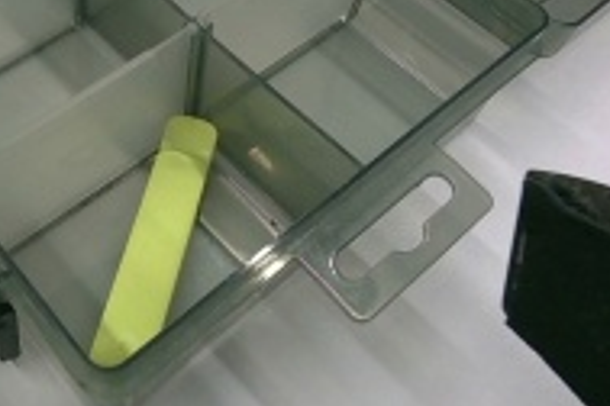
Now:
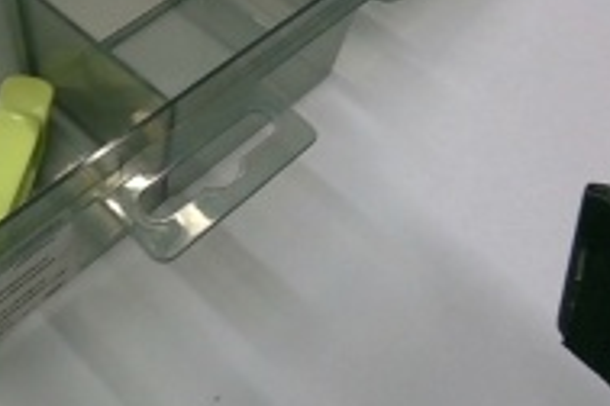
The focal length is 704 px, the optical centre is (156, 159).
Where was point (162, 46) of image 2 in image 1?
[313, 90]
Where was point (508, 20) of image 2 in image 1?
out of view
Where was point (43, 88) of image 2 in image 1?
[209, 131]
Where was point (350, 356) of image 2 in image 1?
[502, 405]
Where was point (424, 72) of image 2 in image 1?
[562, 123]
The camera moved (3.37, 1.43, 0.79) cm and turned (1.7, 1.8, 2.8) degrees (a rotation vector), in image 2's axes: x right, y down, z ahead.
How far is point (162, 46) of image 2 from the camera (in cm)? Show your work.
Same point in image 1: (313, 90)
Lens distortion: small
With the camera's turn undone = (313, 90) rotated by (-1.7, -1.8, -2.8) degrees = (287, 104)
Shift in x = 287 - 162 = 125 px
Pixels from centre = 287 - 156 = 131 px
Depth = (focal length * move right - pixels from centre * move ahead) / shift = (704 * 3.37 - 131 * 0.79) / 125 = (2372.48 - 103.49) / 125 = 2268.99 / 125 = 18.2 cm
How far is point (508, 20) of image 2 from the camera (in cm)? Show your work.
Same point in image 1: out of view, so can't triangulate
Depth by eye ≈ 20.2 cm
